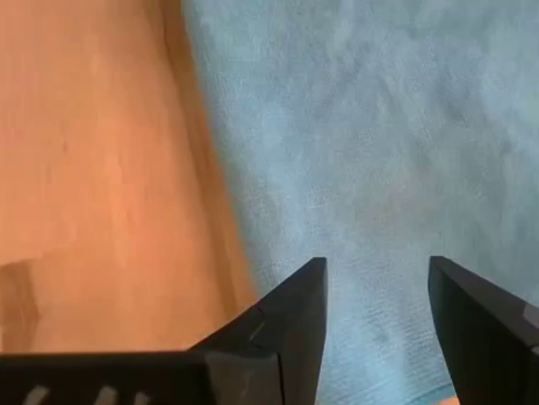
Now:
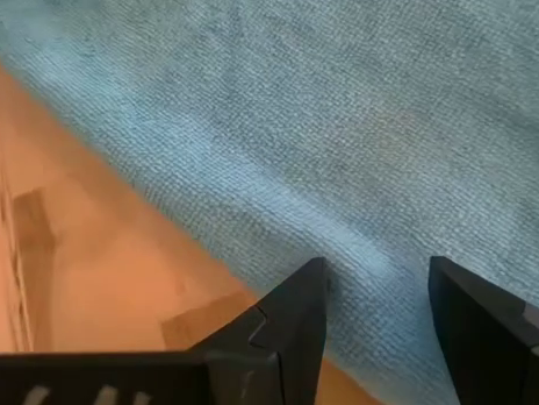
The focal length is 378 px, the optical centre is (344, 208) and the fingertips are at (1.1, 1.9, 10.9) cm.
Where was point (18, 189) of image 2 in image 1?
[5, 258]
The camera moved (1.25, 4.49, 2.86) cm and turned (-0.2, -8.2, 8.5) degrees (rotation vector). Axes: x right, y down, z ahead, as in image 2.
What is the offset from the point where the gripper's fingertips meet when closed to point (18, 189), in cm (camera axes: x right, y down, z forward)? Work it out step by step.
In image 1: (5, 258)
Lens distortion: small
Without the rotation = (5, 258) rotated by (0.2, 8.2, -8.5) degrees = (101, 292)
Disparity in y = 292 - 189 = 103 px
Pixels from centre = 292 - 208 = 84 px
Depth = (focal length × move down - pixels from centre × move ahead) / disparity = (378 × 4.49 - 84 × 2.86) / 103 = (1697.22 - 240.24) / 103 = 1456.98 / 103 = 14.1 cm
Right of the camera ≈ -12.4 cm
Down from the camera ≈ -0.7 cm
From the fingertips = (right, down, depth) - fingertips = (-12.4, -0.7, 14.1) - (1.1, 1.9, 10.9) = (-13.5, -2.6, 3.2) cm
If I closed now, would that point be between the fingertips? no
